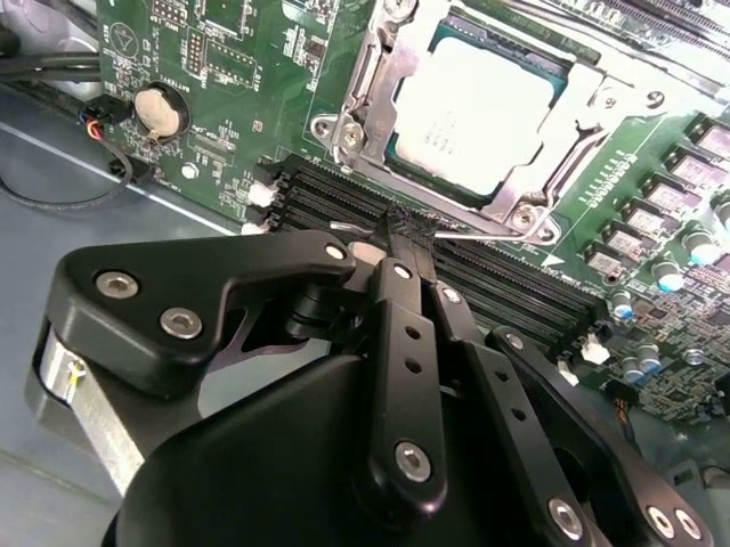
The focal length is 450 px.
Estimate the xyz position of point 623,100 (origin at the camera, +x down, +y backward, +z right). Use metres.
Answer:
(-0.051, -0.134, 0.078)

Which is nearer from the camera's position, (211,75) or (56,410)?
(56,410)

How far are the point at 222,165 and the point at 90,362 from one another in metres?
0.142

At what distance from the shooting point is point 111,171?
202mm

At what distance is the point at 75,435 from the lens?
75 mm

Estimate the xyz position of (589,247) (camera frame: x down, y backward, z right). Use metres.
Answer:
(-0.009, -0.169, 0.085)

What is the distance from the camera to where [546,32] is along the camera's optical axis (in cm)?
13.1

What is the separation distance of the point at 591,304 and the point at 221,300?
154mm

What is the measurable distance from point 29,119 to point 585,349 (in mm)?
274

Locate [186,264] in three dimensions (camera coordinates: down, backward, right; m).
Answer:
(-0.001, -0.083, -0.032)

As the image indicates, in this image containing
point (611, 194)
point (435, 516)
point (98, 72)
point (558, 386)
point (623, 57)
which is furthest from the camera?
point (98, 72)

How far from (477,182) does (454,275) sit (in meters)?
0.048

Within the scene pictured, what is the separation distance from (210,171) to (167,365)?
151mm

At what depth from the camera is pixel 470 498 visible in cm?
7.0

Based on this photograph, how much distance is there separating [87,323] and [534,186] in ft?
0.457

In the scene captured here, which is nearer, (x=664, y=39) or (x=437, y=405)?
(x=437, y=405)

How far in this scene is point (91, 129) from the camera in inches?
6.97

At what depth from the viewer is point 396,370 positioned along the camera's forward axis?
0.079m

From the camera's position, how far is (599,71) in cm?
13.0

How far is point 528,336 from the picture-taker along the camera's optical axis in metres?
0.201

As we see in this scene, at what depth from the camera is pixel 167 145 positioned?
0.649 ft

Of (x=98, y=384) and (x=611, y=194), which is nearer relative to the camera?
(x=98, y=384)

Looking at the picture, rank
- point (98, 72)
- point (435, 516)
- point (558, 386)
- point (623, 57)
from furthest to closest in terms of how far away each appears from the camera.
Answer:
point (98, 72) → point (623, 57) → point (558, 386) → point (435, 516)
